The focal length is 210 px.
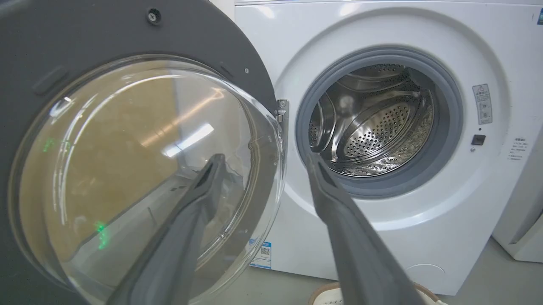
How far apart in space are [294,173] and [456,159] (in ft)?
1.154

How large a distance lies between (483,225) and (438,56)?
1.306ft

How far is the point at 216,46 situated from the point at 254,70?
0.256ft

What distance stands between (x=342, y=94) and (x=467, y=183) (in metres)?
0.466

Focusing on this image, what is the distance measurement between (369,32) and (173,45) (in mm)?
348

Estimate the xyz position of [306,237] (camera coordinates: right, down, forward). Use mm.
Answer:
(101, 240, 551)

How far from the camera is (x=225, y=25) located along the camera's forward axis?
251 mm

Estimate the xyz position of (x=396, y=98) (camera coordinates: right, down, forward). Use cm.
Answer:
(44.5, -17.3, 70.3)

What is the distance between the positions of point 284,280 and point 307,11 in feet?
2.303

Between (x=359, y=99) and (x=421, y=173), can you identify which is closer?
(x=421, y=173)

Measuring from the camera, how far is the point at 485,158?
0.401 metres

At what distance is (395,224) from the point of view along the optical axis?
19.37 inches

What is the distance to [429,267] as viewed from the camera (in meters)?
0.510

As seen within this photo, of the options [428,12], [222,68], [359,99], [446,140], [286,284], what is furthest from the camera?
[359,99]

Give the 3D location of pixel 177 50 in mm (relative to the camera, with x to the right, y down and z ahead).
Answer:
(-93, -101, 209)

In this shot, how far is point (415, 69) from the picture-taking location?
40.2 centimetres

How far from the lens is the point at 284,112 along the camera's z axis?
0.447 meters

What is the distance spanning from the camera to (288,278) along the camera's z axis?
62.5cm

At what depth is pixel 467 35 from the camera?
0.331 meters

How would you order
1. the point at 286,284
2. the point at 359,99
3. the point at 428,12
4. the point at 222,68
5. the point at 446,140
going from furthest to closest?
the point at 359,99
the point at 286,284
the point at 446,140
the point at 428,12
the point at 222,68

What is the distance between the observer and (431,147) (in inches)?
17.50

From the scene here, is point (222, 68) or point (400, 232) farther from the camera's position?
point (400, 232)

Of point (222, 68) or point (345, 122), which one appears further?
point (345, 122)
